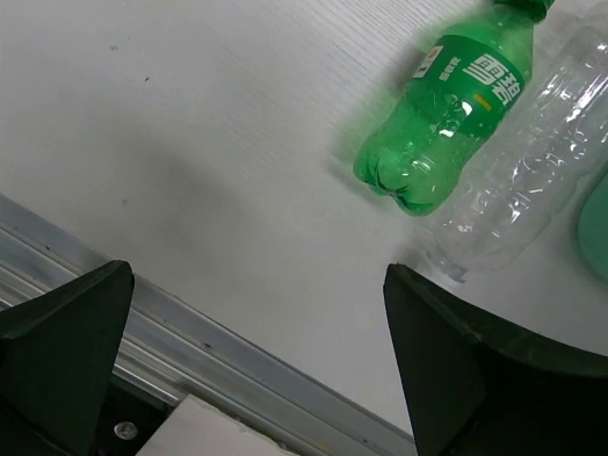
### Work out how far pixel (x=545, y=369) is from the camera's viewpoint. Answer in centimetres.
6.6 centimetres

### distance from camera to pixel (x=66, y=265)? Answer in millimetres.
348 millimetres

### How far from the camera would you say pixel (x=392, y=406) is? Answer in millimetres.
409 millimetres

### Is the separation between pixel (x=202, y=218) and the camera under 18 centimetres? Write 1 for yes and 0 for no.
0

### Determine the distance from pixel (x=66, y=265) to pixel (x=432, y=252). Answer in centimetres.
28.7 centimetres

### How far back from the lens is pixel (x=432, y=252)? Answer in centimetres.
35.7 centimetres

